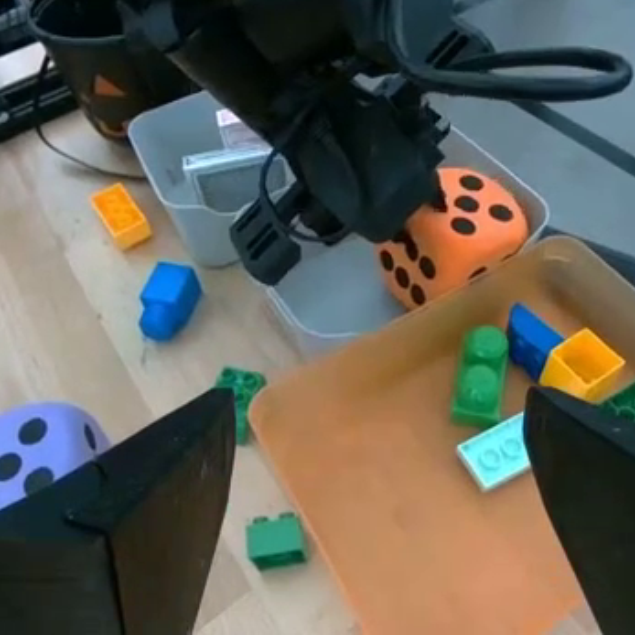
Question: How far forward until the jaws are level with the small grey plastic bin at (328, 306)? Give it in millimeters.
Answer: Looks like 347 mm.

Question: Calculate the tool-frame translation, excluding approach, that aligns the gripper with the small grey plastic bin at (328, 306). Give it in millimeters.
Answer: It's 5 mm left and 108 mm down.

